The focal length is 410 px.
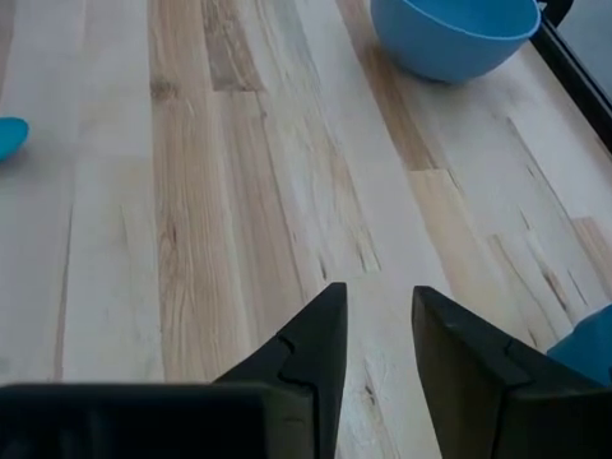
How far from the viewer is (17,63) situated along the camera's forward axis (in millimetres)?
302

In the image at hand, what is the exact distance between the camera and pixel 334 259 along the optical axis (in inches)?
10.35

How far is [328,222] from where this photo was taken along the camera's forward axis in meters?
0.277

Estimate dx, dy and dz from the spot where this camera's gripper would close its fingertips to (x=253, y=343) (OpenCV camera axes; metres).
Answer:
(-0.049, 0.042, 0.119)

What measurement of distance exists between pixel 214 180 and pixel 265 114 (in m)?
0.075

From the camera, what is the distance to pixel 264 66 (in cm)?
34.8

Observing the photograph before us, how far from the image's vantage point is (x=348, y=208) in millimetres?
286

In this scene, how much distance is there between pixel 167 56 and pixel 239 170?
122mm

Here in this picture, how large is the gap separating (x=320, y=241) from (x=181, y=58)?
19.1 centimetres

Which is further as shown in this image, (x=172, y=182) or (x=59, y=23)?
(x=59, y=23)

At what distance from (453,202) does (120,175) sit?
229 millimetres

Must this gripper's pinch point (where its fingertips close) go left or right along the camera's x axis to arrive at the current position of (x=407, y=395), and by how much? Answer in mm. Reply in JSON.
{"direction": "right", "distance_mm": 36}

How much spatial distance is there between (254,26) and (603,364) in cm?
36.3

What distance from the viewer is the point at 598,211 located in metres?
0.329

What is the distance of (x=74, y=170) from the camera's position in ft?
0.870

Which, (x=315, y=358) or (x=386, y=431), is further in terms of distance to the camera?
(x=386, y=431)

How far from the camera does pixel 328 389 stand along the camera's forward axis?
6.9 centimetres

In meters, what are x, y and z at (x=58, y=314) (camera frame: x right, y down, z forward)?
(-0.124, 0.043, 0.219)

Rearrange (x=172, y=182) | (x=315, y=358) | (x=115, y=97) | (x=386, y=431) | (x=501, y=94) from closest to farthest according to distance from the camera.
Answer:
(x=315, y=358) → (x=386, y=431) → (x=172, y=182) → (x=115, y=97) → (x=501, y=94)

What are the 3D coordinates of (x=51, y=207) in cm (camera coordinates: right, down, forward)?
(-14.4, -1.3, 25.0)

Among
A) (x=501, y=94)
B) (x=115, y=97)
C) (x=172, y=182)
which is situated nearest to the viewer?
(x=172, y=182)

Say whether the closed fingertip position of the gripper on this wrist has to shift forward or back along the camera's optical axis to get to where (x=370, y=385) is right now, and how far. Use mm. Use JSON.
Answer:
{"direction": "forward", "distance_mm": 117}

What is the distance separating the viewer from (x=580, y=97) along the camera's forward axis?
40.3cm

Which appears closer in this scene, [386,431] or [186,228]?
[386,431]

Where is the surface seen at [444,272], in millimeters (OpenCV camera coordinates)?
(93, 29, 271)

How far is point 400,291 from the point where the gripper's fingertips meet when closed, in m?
0.157

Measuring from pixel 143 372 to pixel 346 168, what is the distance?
184mm
